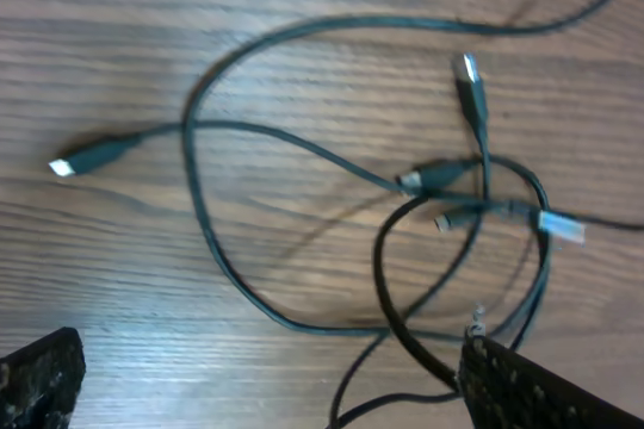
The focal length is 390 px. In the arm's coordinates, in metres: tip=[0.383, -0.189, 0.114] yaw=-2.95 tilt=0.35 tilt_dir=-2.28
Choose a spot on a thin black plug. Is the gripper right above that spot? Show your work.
Thin black plug: at (99, 154)
Spot straight below the gripper: (213, 225)
Gap right in the image ≈ -0.053 m
Gap up in the image ≈ 0.039 m
Image right, in the arm's axes = (cos(yaw), sin(yaw)) = (cos(-2.95), sin(-2.95)) = (-0.982, -0.190)
Image up, in the arm's axes = (-sin(yaw), cos(yaw)) = (0.190, -0.982)
Move = gap right · image right + gap up · image up = -0.053 · (-0.982, -0.190) + 0.039 · (0.190, -0.982) = (0.059, -0.028) m
Target = tip + move = (0.383, -0.189) + (0.059, -0.028) = (0.442, -0.217) m
Length of the move = √(0.059² + (-0.028)²) = 0.065 m
Lined up (within 0.02 m)? 0.065 ≥ 0.02, so no
